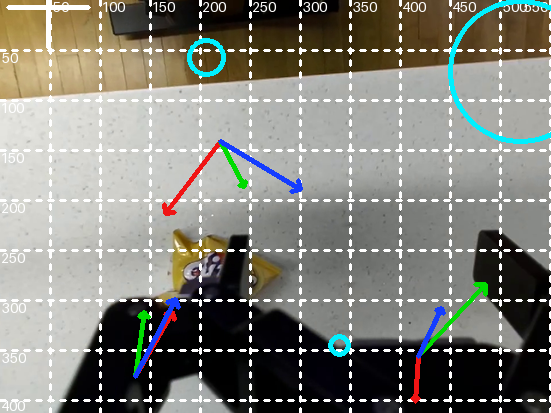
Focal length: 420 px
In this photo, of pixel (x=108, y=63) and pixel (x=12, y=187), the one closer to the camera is pixel (x=12, y=187).
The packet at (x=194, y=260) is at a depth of 42cm.
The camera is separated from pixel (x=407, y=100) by 43cm.
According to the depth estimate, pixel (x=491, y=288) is 14cm from the camera.
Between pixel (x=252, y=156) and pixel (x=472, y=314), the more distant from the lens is pixel (x=472, y=314).
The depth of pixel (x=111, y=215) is 43cm.
